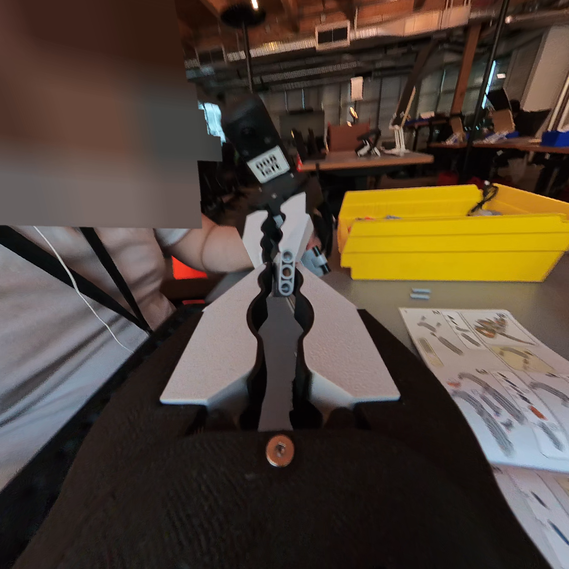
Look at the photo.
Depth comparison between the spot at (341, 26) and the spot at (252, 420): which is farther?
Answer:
The spot at (341, 26).
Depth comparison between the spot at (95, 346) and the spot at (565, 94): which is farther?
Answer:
The spot at (565, 94).
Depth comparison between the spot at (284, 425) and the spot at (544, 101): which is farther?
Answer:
The spot at (544, 101).
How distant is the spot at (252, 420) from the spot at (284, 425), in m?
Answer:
0.027 metres.
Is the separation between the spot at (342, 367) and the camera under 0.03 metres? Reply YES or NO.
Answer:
NO.
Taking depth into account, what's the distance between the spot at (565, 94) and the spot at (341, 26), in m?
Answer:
4.670 metres.
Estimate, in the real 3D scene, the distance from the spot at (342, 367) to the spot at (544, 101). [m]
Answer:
8.239 metres.
